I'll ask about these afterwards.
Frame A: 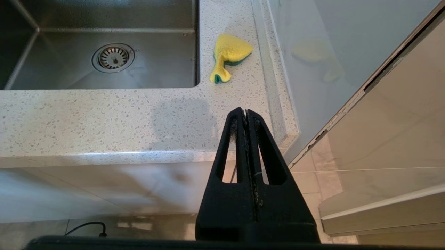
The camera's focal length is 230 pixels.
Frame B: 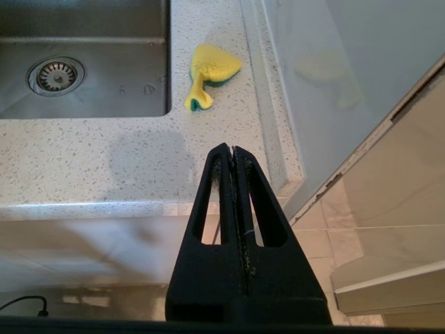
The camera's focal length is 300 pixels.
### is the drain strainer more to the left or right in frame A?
left

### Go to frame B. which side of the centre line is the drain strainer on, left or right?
left

